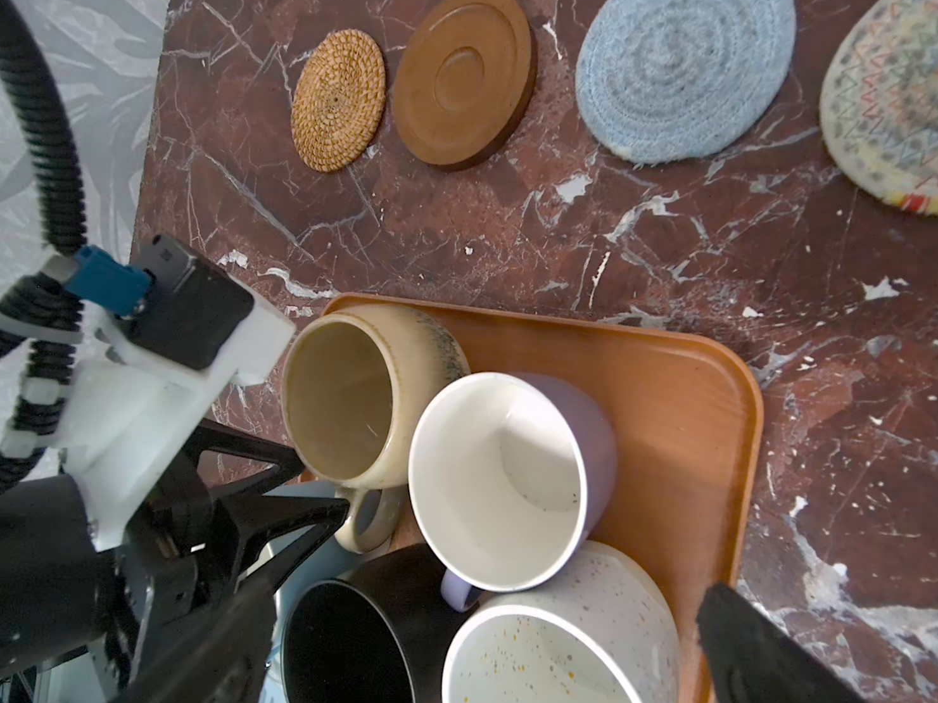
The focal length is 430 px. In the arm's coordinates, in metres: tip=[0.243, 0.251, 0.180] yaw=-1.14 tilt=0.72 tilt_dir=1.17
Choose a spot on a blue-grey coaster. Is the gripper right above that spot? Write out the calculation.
Blue-grey coaster: pixel (684, 58)
Spot straight below the gripper: (588, 501)
Offset right in the image ≈ 0.034 m
Offset up in the image ≈ 0.205 m
Image right, in the arm's axes = (cos(yaw), sin(yaw)) = (cos(-1.14), sin(-1.14)) = (0.418, -0.909)
Image up, in the arm's axes = (-sin(yaw), cos(yaw)) = (0.909, 0.418)
Move = offset right * image right + offset up * image up = 0.034 * (0.418, -0.909) + 0.205 * (0.909, 0.418) = (0.201, 0.055) m
New position = tip + move = (0.243, 0.251) + (0.201, 0.055) = (0.444, 0.306) m
Length of the move = sqrt(0.201^2 + 0.055^2) = 0.208 m
Lined up (within 0.02 m)? 0.208 >= 0.02, so no
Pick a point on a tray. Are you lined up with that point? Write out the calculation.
Tray: pixel (671, 385)
Spot straight below the gripper: (588, 501)
Offset right in the image ≈ 0.024 m
Offset up in the image ≈ 0.042 m
Image right, in the arm's axes = (cos(yaw), sin(yaw)) = (cos(-1.14), sin(-1.14)) = (0.418, -0.909)
Image up, in the arm's axes = (-sin(yaw), cos(yaw)) = (0.909, 0.418)
Move = offset right * image right + offset up * image up = 0.024 * (0.418, -0.909) + 0.042 * (0.909, 0.418) = (0.048, -0.004) m
New position = tip + move = (0.243, 0.251) + (0.048, -0.004) = (0.291, 0.247) m
Length of the move = sqrt(0.048^2 + (-0.004)^2) = 0.048 m
Lined up (within 0.02 m)? 0.048 >= 0.02, so no
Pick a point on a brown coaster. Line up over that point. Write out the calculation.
Brown coaster: pixel (465, 76)
Spot straight below the gripper: (588, 501)
Offset right in the image ≈ -0.101 m
Offset up in the image ≈ 0.239 m
Image right, in the arm's axes = (cos(yaw), sin(yaw)) = (cos(-1.14), sin(-1.14)) = (0.418, -0.909)
Image up, in the arm's axes = (-sin(yaw), cos(yaw)) = (0.909, 0.418)
Move = offset right * image right + offset up * image up = -0.101 * (0.418, -0.909) + 0.239 * (0.909, 0.418) = (0.175, 0.192) m
New position = tip + move = (0.243, 0.251) + (0.175, 0.192) = (0.418, 0.443) m
Length of the move = sqrt(0.175^2 + 0.192^2) = 0.260 m
Lined up before moving (within 0.02 m)? 0.260 >= 0.02, so no
